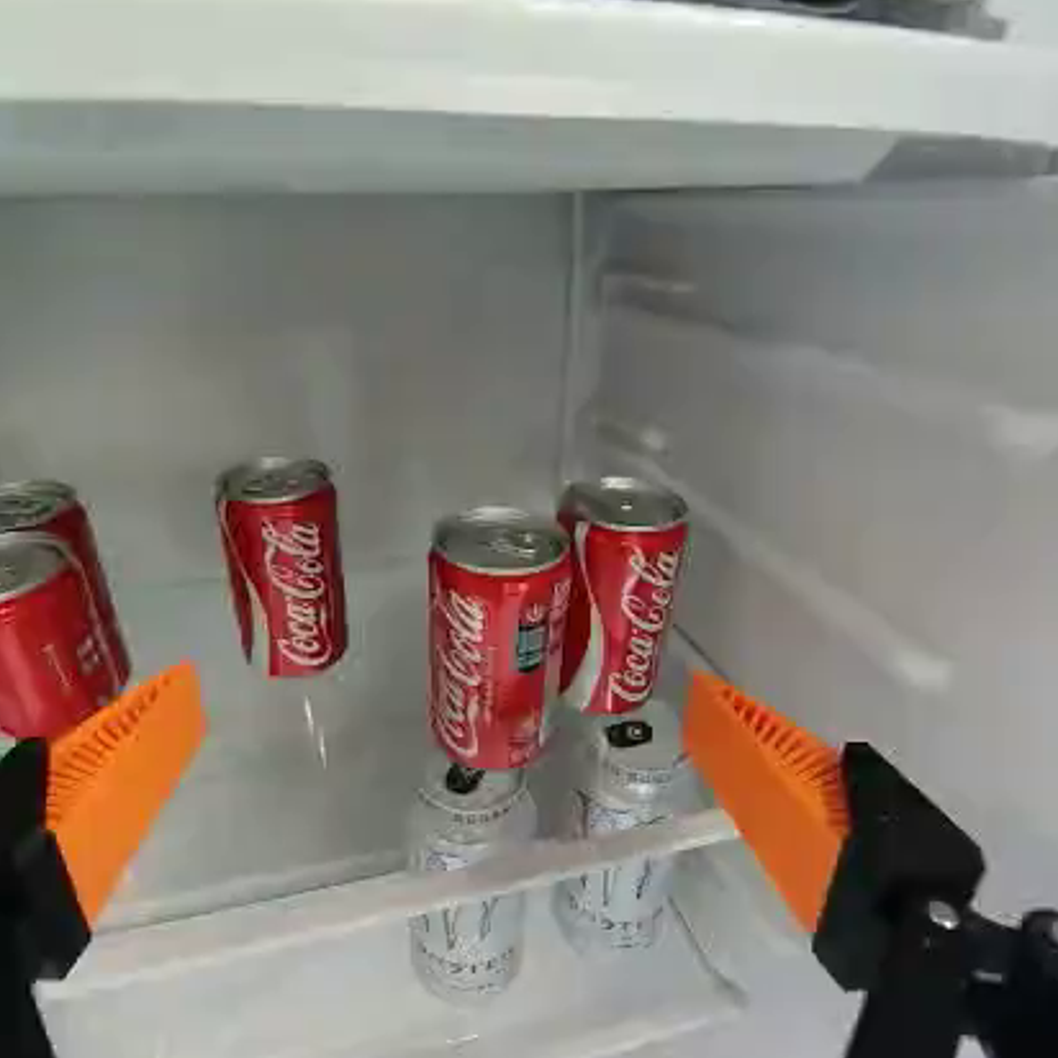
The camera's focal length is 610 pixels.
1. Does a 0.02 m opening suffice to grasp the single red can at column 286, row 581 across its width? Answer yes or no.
no
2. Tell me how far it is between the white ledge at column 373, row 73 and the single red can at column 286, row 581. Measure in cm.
22.9
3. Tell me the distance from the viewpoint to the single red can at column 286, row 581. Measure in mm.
294
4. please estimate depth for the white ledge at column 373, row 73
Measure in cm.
9.5
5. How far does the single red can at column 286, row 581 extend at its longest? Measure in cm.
11.4
